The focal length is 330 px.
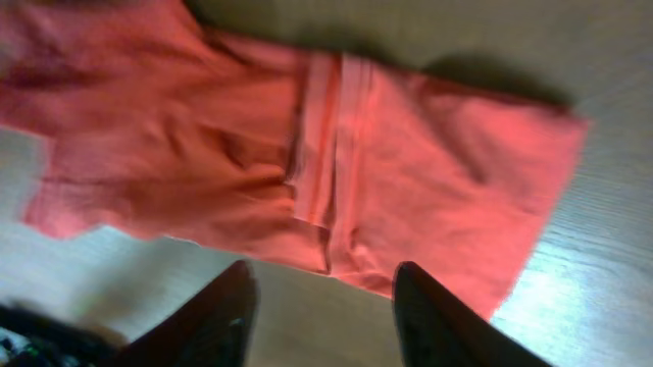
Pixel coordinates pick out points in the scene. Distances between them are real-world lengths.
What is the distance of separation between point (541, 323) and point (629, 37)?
21.9 centimetres

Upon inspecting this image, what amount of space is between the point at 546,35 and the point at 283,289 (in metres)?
0.29

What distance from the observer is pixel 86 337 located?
0.46 metres

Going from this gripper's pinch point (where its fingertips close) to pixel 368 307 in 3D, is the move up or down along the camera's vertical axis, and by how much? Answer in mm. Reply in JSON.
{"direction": "down", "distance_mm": 83}

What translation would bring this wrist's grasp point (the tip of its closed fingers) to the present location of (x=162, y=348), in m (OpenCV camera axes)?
(-0.027, -0.007, -0.039)

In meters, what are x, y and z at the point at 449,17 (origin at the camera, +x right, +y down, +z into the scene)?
(0.079, -0.103, 0.207)

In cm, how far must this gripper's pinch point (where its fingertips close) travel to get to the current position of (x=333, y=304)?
24.3

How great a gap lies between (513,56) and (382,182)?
114mm

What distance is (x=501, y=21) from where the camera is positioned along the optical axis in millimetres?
201

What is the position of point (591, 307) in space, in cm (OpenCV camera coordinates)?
(21.0, 9.8, 25.7)

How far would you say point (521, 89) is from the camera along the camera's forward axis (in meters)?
0.21

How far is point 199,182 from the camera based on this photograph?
28.1 cm

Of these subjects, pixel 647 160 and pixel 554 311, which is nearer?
pixel 647 160

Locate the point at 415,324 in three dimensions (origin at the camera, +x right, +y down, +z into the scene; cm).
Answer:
(2.1, 3.3, 7.6)

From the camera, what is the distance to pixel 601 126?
8.21 inches

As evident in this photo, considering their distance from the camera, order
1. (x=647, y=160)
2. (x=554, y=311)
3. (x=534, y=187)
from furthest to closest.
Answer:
(x=554, y=311) → (x=647, y=160) → (x=534, y=187)

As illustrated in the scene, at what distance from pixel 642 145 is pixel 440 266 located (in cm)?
14.8

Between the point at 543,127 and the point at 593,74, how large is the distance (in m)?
0.06

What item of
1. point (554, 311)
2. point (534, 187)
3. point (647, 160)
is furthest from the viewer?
point (554, 311)

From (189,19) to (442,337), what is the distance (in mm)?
244

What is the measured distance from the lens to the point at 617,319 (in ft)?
0.84

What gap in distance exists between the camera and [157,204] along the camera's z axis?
0.956 feet

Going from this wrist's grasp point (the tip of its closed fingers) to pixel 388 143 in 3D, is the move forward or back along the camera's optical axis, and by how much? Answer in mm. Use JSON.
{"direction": "forward", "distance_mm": 110}

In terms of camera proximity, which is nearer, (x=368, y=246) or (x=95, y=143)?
(x=368, y=246)

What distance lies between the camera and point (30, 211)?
0.33 metres

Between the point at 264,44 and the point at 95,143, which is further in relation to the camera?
the point at 95,143

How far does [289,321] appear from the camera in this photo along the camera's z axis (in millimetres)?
347
